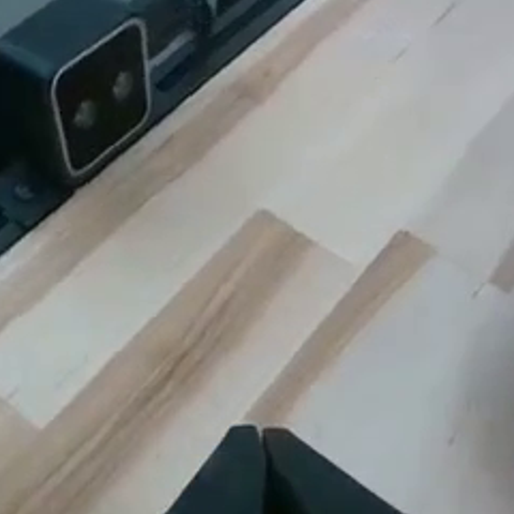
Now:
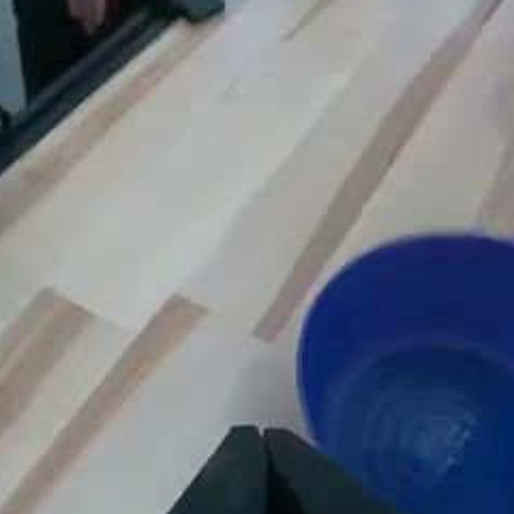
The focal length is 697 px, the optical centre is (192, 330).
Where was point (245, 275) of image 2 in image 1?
[477, 215]
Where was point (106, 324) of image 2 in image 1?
[328, 254]
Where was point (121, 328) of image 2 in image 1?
[345, 260]
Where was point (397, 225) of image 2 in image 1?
out of view
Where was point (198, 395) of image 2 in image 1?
[432, 339]
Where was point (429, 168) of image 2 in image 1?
out of view
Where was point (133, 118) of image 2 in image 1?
[346, 35]
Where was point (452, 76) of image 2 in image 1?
out of view
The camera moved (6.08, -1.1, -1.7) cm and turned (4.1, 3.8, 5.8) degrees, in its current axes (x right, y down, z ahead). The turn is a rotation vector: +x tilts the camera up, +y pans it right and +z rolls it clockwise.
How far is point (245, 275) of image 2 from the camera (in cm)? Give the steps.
Same point in image 1: (477, 215)
Lens distortion: small
Without the rotation = (477, 215) rotated by (-4.1, -3.8, -5.8) degrees = (412, 243)
Shift in x = 412 - 245 = 167 px
Pixels from centre = 412 - 192 = 220 px
Depth = (focal length × move right - pixels from centre × move ahead) / shift = (697 × 6.08 - 220 × (-1.7)) / 167 = (4237.76 - (-374)) / 167 = 4611.76 / 167 = 27.6 cm
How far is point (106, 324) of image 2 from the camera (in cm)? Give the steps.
Same point in image 1: (328, 254)
Lens distortion: small
Without the rotation = (328, 254) rotated by (-4.1, -3.8, -5.8) degrees = (274, 294)
Shift in x = 274 - 106 = 168 px
Pixels from centre = 274 - 192 = 82 px
Depth = (focal length × move right - pixels from centre × move ahead) / shift = (697 × 6.08 - 82 × (-1.7)) / 168 = (4237.76 - (-139.4)) / 168 = 4377.16 / 168 = 26.1 cm
